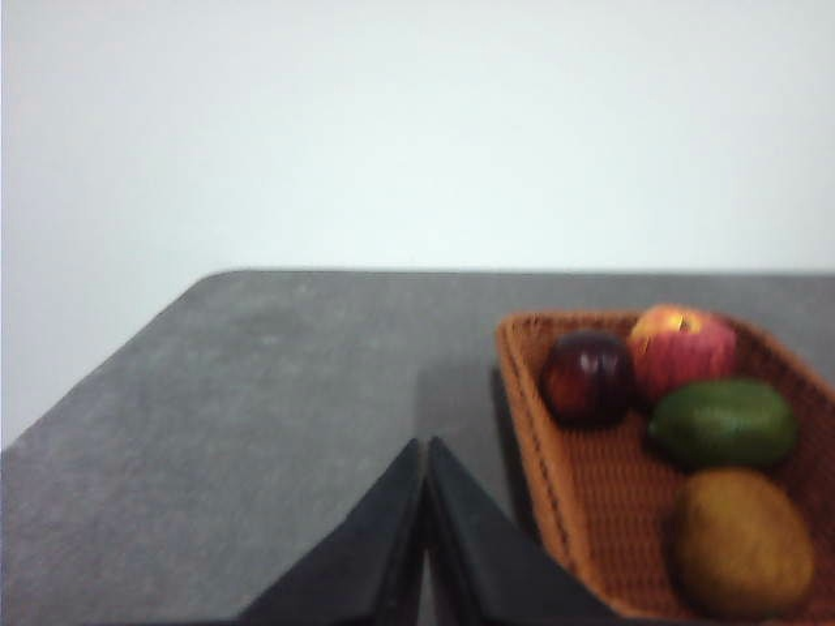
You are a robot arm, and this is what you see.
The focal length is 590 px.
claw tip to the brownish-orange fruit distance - 199 millimetres
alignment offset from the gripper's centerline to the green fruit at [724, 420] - Right 168 millimetres, down 105 millimetres
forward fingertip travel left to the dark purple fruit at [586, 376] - 238 millimetres
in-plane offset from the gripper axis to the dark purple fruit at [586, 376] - Right 101 millimetres, down 100 millimetres
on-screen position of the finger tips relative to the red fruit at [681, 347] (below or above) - Below
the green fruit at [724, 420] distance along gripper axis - 192 millimetres
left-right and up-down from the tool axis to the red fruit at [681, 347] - Right 164 millimetres, down 85 millimetres
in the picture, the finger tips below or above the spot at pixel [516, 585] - Above
